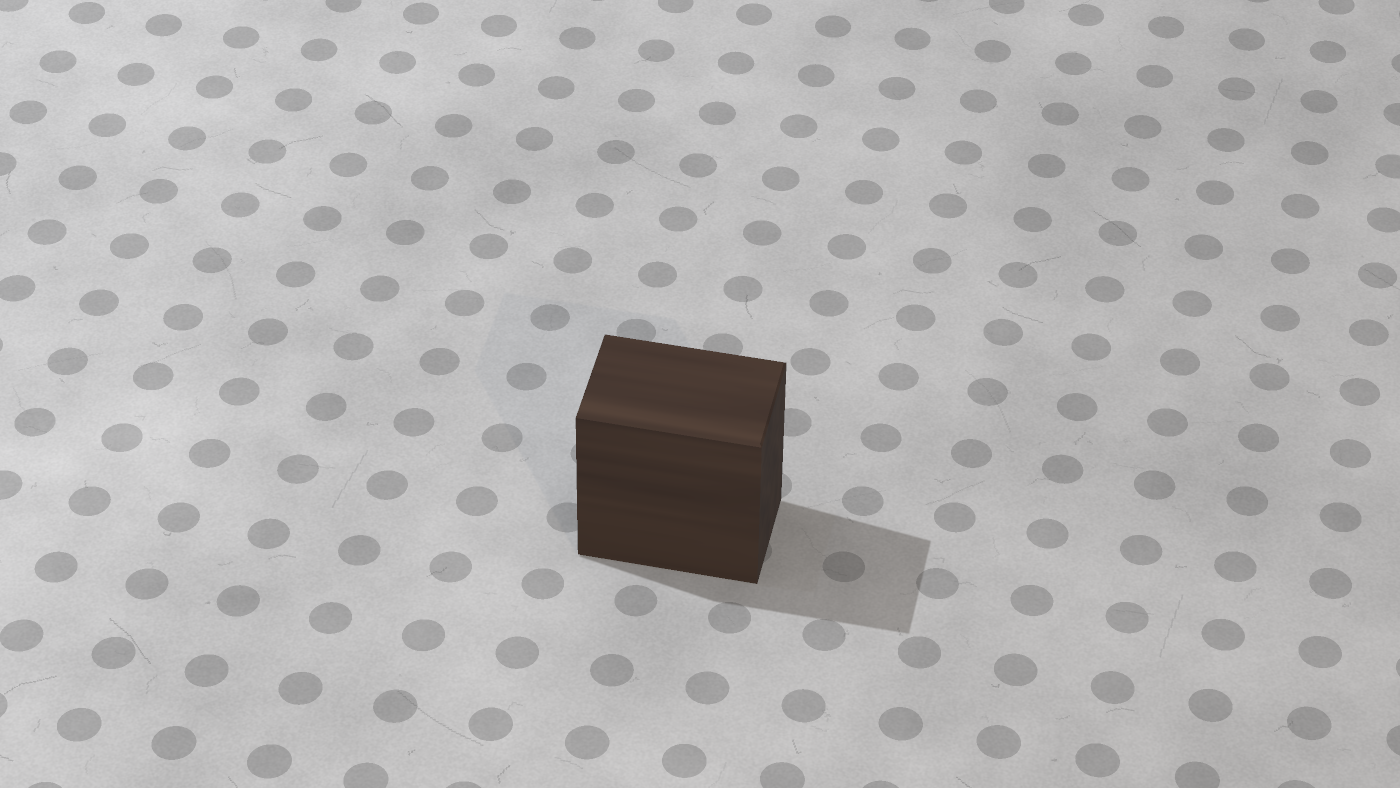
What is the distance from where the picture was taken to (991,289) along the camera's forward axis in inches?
35.23

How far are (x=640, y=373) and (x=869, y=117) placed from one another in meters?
0.163

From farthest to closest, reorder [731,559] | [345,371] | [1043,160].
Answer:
[1043,160] → [345,371] → [731,559]

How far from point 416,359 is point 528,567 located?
0.075 meters

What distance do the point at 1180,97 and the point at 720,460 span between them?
21.8cm

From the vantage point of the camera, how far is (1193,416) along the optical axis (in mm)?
863

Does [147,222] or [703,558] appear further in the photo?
[147,222]

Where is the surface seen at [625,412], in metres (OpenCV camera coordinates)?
(-0.016, 0.004, 0.797)

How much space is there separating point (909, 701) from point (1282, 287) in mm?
169

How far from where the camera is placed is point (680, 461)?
799 mm

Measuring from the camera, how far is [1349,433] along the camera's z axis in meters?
0.859

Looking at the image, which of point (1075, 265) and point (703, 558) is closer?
point (703, 558)

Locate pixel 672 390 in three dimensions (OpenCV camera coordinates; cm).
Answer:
(-0.6, -0.1, 80.3)

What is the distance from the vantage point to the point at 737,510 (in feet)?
2.643

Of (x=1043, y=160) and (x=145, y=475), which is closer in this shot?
(x=145, y=475)

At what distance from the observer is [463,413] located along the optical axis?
0.861 m

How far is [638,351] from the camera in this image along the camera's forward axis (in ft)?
2.663

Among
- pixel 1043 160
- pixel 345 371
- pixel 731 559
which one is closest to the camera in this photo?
pixel 731 559

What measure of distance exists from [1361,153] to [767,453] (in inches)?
8.60

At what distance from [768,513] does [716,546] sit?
1.5 cm

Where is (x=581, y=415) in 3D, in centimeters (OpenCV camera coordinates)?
(-2.6, 0.5, 79.7)

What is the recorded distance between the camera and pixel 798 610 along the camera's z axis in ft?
2.675

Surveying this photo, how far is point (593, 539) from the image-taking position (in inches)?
32.36
